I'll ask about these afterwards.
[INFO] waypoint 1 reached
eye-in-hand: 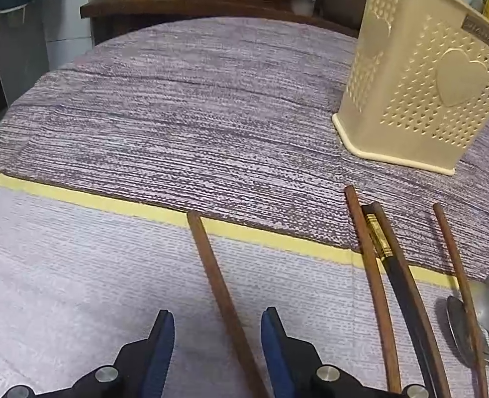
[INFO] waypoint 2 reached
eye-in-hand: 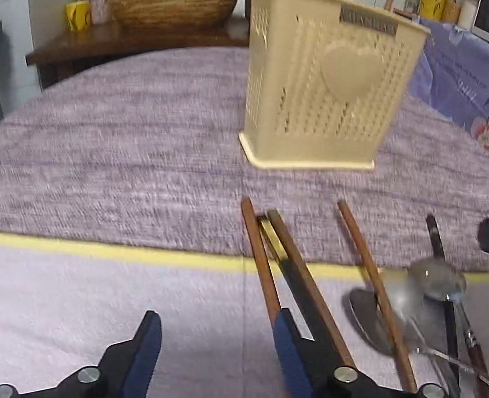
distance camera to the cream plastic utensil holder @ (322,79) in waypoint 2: 21.8 centimeters
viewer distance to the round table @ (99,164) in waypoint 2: 24.9 centimeters
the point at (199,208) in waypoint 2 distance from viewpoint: 22.1 centimeters
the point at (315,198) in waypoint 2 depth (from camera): 24.8 centimeters
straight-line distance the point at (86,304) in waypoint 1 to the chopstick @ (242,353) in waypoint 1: 7.9 centimeters
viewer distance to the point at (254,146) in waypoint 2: 26.8 centimeters
